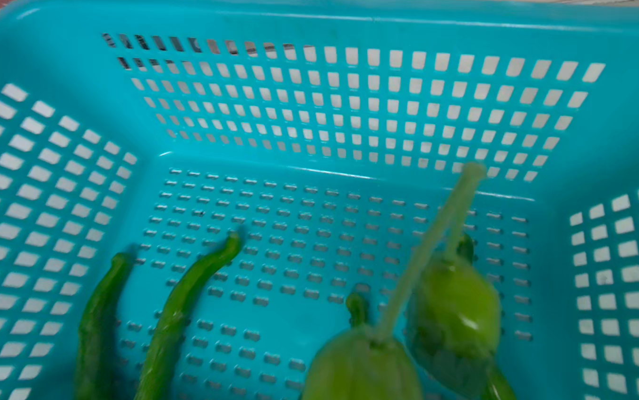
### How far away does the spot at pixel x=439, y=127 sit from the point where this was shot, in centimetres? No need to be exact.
About 17 cm

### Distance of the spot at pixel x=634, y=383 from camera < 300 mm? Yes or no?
Yes

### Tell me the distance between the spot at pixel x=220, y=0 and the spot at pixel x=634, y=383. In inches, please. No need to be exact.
About 10 in

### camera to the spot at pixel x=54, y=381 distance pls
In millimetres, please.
About 204 mm

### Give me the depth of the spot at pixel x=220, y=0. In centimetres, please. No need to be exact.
About 15 cm

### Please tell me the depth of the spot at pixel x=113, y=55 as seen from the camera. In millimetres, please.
About 190 mm

